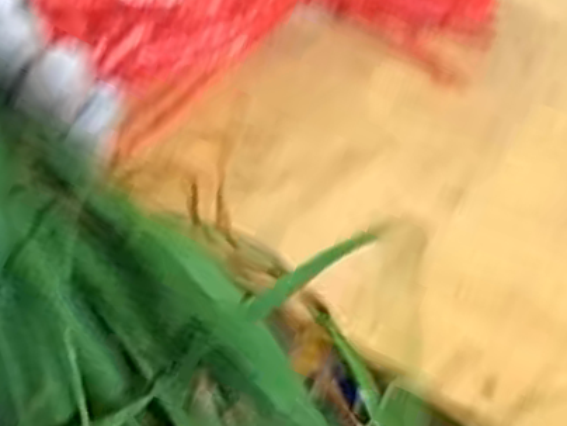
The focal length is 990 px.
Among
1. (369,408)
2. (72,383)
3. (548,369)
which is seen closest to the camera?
(72,383)

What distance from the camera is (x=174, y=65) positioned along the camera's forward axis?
2.040ft

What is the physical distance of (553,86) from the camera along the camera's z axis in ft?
2.032

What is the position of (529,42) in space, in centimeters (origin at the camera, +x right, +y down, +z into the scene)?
(16.3, -11.3, 64.9)

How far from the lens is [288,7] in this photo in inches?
25.99

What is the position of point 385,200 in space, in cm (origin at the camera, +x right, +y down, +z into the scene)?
(5.8, -0.7, 56.4)

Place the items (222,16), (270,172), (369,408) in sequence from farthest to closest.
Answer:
(222,16) → (270,172) → (369,408)

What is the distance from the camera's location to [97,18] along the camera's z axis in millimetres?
597

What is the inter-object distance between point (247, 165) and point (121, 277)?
29.4 centimetres

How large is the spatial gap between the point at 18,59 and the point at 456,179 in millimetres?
340

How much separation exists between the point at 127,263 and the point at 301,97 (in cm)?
35.0

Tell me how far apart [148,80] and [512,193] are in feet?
0.756

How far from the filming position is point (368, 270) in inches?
20.32

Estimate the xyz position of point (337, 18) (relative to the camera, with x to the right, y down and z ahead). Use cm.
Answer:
(3.7, -13.1, 66.7)

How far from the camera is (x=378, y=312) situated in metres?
0.501

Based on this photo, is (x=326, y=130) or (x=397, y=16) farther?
(x=397, y=16)

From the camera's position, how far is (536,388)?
0.469m

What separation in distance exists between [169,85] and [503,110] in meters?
0.208

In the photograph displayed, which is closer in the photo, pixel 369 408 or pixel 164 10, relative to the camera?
pixel 369 408

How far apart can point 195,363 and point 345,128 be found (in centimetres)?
34.0

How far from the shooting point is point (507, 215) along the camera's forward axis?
553 millimetres

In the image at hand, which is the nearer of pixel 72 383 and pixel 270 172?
pixel 72 383

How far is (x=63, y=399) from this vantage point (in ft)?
0.944
